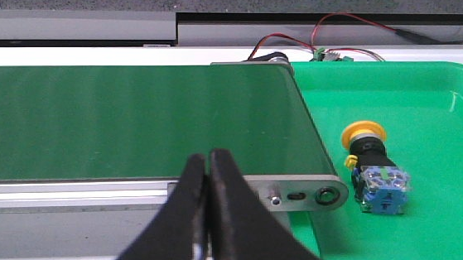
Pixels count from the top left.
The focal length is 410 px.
fingers to the green tray at [431, 115] forward along the gripper's axis: 29.6 centimeters
end effector lateral offset to the green tray at [431, 115]: Right: 23.5 centimeters
